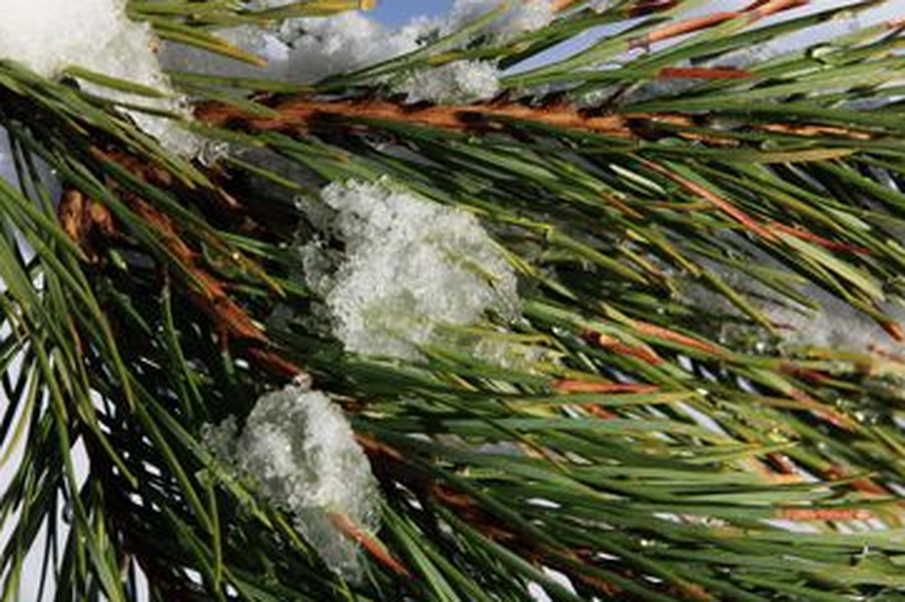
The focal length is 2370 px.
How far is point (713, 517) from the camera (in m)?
0.403
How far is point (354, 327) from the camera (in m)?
0.410
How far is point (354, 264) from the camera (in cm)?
41.6
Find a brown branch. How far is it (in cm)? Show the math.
Pixel: (437, 119)
Edges: (196, 114), (693, 124)
Span in pixels = √((693 − 196)² + (124 − 114)²) = 497 px
Actual span ≈ 9.2 cm
Distance from the camera = focal length × actual span / span in pixels = 2370 × 9.2 / 497 = 43.9 cm
